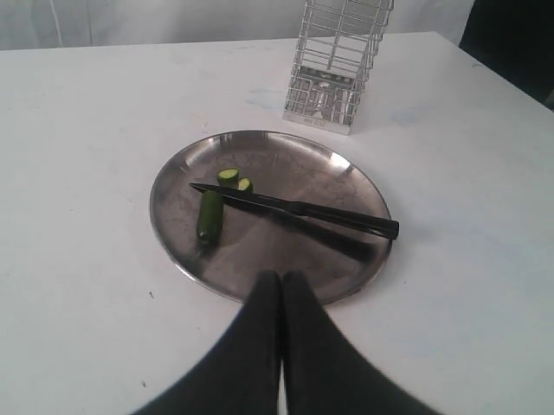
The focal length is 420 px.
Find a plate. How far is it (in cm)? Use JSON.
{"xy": [289, 168], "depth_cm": 52.7}
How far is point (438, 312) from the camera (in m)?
0.41
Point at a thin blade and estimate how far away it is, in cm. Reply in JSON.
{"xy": [262, 201], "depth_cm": 45.7}
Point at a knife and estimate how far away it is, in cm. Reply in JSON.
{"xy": [374, 225], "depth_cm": 43.8}
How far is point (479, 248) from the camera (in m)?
0.48
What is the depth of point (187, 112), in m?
0.58
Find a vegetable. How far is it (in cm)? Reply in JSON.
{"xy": [210, 215], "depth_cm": 42.3}
